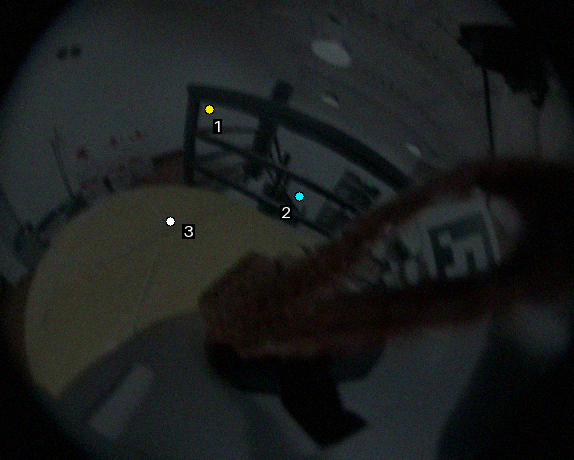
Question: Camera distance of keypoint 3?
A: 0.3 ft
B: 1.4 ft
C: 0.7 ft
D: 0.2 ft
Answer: C

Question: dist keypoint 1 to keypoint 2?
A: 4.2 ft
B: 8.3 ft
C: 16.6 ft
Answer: B

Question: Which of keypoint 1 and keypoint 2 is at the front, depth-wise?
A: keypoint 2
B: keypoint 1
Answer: B

